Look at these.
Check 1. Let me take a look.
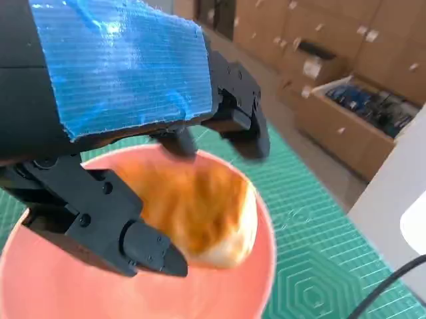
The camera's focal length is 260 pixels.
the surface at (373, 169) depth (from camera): 122 centimetres
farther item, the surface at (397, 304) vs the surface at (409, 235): The surface at (409, 235)
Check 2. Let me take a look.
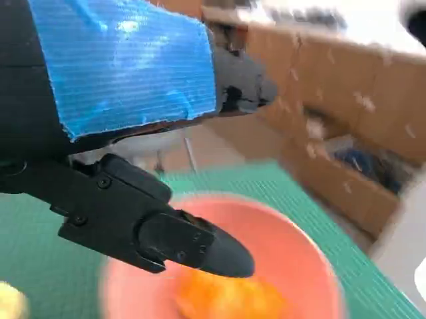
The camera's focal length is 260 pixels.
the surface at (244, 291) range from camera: 26 centimetres
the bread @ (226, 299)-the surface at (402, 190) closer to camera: The bread @ (226, 299)
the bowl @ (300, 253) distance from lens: 26 centimetres
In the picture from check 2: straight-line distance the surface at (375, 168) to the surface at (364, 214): 25 centimetres
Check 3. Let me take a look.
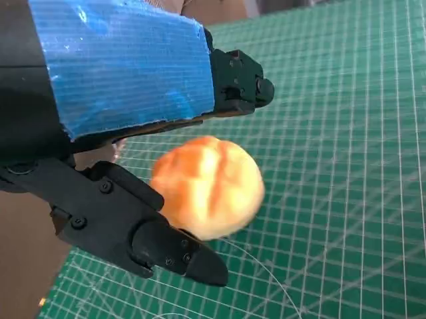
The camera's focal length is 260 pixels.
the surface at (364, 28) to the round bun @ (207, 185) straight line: 21 centimetres
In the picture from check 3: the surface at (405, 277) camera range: 13 centimetres
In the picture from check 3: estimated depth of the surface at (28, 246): 25 centimetres
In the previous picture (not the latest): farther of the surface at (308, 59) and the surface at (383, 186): The surface at (308, 59)
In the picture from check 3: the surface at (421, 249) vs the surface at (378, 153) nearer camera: The surface at (421, 249)
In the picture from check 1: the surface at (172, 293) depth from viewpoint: 24 centimetres
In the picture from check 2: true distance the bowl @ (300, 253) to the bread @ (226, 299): 9 centimetres
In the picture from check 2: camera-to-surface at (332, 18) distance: 170 centimetres
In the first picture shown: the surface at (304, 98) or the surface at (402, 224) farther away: The surface at (304, 98)
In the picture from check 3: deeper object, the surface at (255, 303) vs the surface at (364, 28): The surface at (364, 28)
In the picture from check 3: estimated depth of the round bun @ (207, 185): 15 centimetres
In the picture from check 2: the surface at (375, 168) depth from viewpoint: 134 centimetres
